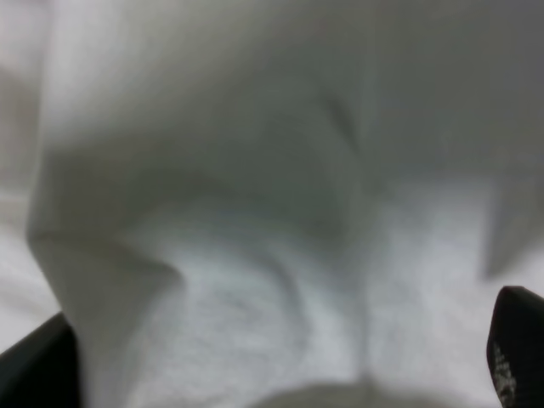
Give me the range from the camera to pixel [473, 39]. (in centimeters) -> 10.6 cm
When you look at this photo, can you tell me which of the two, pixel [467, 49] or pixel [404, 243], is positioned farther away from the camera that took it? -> Pixel [404, 243]
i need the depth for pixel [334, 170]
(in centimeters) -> 11.9 cm
